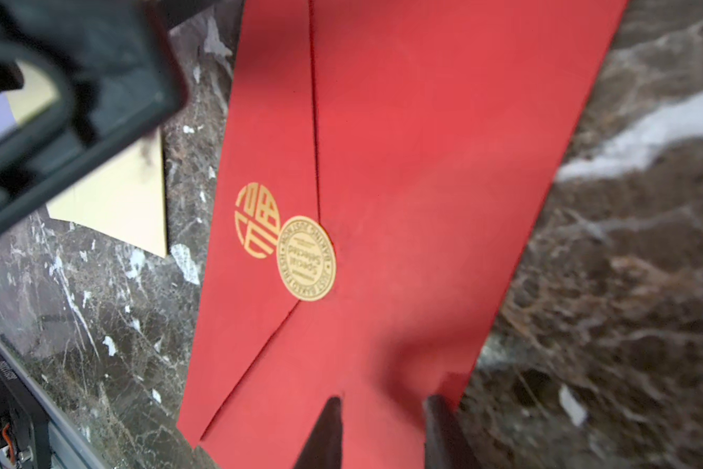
(1) How much approach distance remains between the fingertips and the red envelope? No need to be exact. Don't use digits.
Solution: three centimetres
(2) In the direction the fingers point, how far is the round gold seal at <307, 261> ahead of the jaws? No need to be exact. Don't use digits.
Solution: four centimetres
(3) Relative to the gripper's current aim, how far over and up or down is the red envelope? No need to be exact. Don't use digits.
Solution: right by one centimetre, up by nine centimetres
(4) by how far is the round gold seal at <307, 261> above or below the gripper axis in the wrist cam image
No need to be exact. Don't use digits.
Solution: up by two centimetres
(5) Looking down from my wrist, is the round gold seal at <307, 261> off to my left? Return a boolean.
Solution: true
